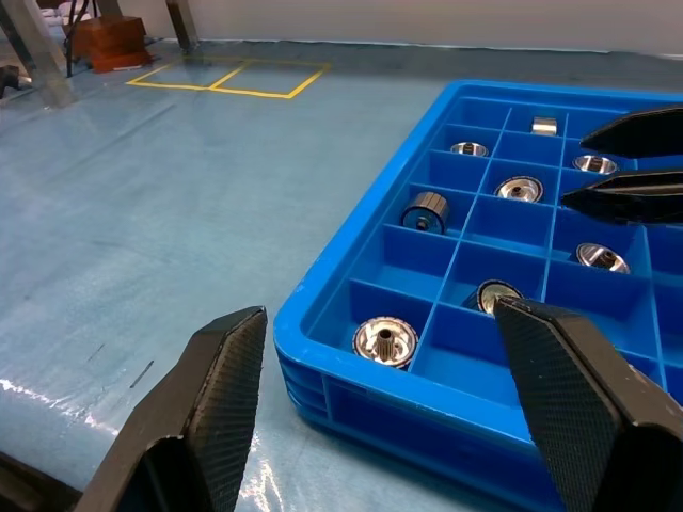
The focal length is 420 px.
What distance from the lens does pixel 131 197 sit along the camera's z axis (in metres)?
0.399

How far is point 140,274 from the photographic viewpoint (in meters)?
0.313

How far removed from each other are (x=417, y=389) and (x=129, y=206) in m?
0.335

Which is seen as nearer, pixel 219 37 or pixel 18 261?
pixel 18 261

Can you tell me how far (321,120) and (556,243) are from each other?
0.324 meters

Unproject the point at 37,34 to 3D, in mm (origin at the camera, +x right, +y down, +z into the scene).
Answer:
(-420, -313, 571)

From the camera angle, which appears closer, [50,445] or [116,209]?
[50,445]

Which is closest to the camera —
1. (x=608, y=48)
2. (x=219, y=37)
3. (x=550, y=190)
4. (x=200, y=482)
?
(x=200, y=482)

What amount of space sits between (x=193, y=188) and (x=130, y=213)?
62 mm

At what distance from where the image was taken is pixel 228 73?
67.1 centimetres

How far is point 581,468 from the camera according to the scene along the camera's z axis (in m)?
0.070

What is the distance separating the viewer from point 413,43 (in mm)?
689

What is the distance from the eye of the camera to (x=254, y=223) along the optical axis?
0.353 m

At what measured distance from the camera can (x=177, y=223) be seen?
36.1 cm

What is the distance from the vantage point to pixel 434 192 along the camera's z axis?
310 mm

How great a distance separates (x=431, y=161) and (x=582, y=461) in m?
0.312

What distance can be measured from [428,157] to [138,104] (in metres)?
0.458

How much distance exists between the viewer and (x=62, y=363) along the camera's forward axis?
25.5 cm

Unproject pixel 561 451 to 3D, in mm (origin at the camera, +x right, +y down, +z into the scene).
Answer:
(40, 35, 75)

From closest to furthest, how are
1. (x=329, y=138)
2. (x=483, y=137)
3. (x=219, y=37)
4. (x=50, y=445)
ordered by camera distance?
1. (x=50, y=445)
2. (x=483, y=137)
3. (x=329, y=138)
4. (x=219, y=37)

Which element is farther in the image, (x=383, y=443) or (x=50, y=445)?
(x=50, y=445)

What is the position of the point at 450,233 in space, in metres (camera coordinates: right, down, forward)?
(0.081, -0.020, 0.314)
